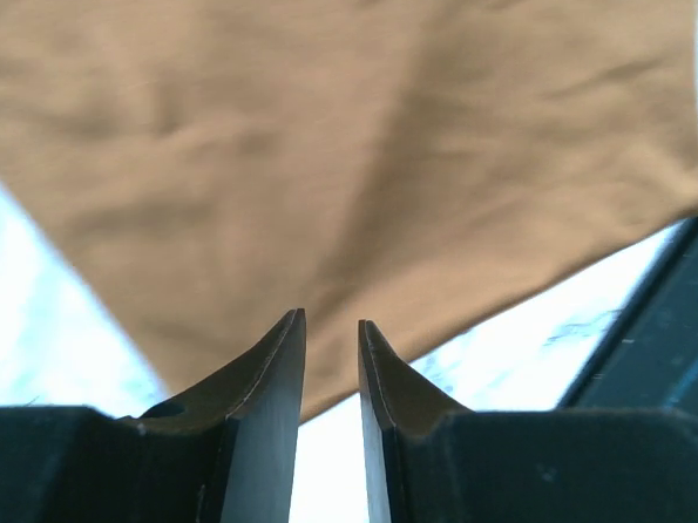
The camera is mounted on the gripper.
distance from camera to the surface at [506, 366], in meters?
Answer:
0.236
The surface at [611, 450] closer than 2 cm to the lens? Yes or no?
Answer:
No.
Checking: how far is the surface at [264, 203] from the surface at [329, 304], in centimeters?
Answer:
5.2
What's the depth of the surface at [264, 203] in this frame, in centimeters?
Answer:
17.1
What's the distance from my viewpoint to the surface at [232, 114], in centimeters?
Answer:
15.7
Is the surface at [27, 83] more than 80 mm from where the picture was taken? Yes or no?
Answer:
Yes.
